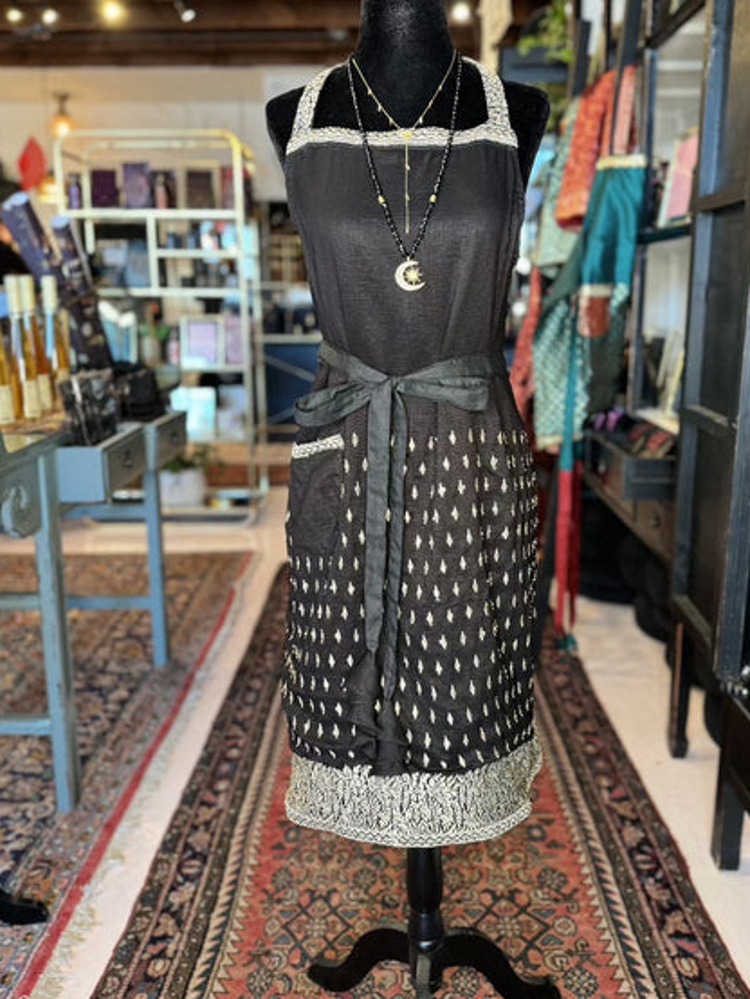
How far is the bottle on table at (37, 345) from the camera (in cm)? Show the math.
Opposite edges: (24, 276), (51, 413)
Actual size ≈ 34.6 cm
Apparent size = √((51 - 24)² + (413 - 276)²) = 140 px
Focal length ≈ 860 px
Depth = focal length · actual size / apparent size = 860 · 34.6 / 140 = 212.5 cm
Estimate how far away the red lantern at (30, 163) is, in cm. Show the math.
Opposite edges: (30, 137), (35, 189)
Actual size ≈ 19.3 cm
Apparent size = √((35 - 30)² + (189 - 137)²) = 52 px
Depth = focal length · actual size / apparent size = 860 · 19.3 / 52 = 319.2 cm
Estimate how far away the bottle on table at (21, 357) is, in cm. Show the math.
Opposite edges: (13, 275), (31, 421)
Actual size ≈ 34.7 cm
Apparent size = √((31 - 13)² + (421 - 275)²) = 147 px
Depth = focal length · actual size / apparent size = 860 · 34.7 / 147 = 203.0 cm
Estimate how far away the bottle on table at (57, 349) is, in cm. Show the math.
Opposite edges: (49, 275), (61, 408)
Actual size ≈ 35.3 cm
Apparent size = √((61 - 49)² + (408 - 275)²) = 134 px
Depth = focal length · actual size / apparent size = 860 · 35.3 / 134 = 226.6 cm
